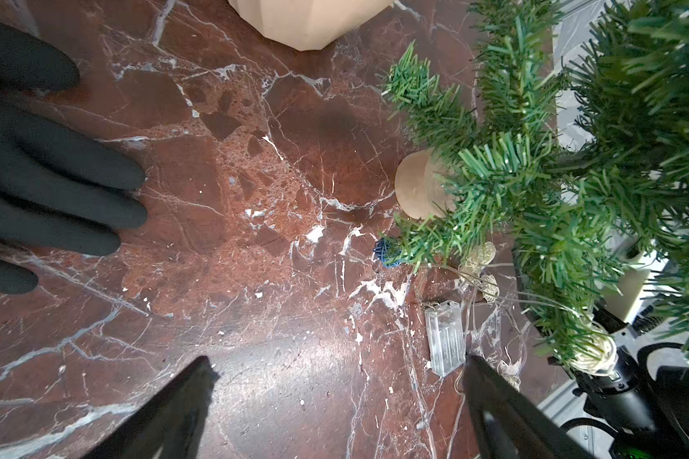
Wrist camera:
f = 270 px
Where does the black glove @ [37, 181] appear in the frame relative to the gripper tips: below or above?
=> Above
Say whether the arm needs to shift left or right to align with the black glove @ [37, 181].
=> Left
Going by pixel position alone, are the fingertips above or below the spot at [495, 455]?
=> Above
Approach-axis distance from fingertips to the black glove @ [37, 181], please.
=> 95 mm
